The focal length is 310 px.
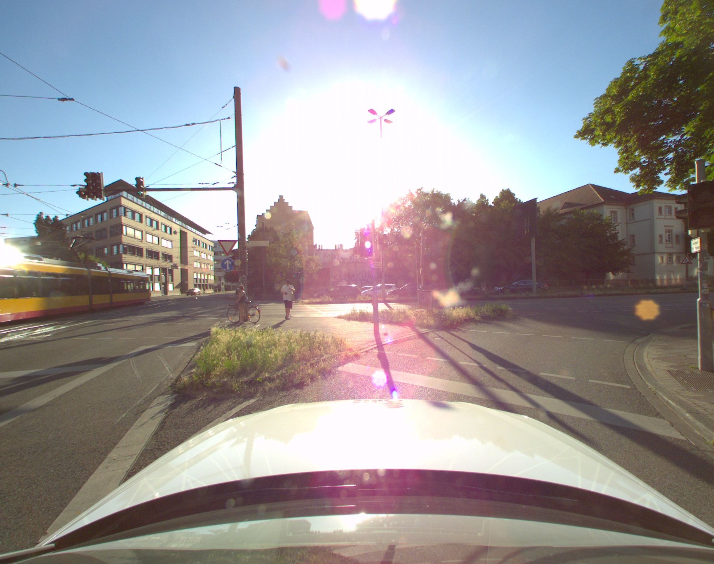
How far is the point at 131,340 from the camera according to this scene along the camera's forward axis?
9601 millimetres

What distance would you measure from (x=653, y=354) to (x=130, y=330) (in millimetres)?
15840

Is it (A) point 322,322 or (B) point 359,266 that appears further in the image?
(B) point 359,266

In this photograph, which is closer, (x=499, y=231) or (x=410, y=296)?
(x=410, y=296)

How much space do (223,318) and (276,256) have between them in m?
33.4

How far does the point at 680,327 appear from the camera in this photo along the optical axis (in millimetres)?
8775

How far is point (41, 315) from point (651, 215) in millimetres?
65104

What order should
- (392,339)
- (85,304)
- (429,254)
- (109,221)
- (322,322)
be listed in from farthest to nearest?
1. (109,221)
2. (429,254)
3. (85,304)
4. (322,322)
5. (392,339)

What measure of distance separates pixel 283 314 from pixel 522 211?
19542 mm

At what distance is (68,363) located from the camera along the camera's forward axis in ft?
22.4

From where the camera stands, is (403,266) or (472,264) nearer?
(472,264)

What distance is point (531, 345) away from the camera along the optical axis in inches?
288

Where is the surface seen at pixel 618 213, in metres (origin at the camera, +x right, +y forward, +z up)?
(40.31, 45.32, 10.36)

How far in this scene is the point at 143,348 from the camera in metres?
8.30

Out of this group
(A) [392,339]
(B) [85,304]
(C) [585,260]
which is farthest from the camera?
(C) [585,260]

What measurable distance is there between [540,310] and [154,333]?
16.7m

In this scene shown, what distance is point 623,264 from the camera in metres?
39.3

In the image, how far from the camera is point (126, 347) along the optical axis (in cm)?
847

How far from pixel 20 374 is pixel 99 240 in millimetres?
74931

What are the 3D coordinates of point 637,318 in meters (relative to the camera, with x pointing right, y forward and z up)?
(10.96, 11.46, -1.42)

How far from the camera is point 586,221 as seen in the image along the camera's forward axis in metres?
41.4

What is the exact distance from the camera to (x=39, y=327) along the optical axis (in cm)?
1361

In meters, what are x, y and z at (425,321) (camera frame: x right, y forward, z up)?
(2.50, 10.88, -1.39)
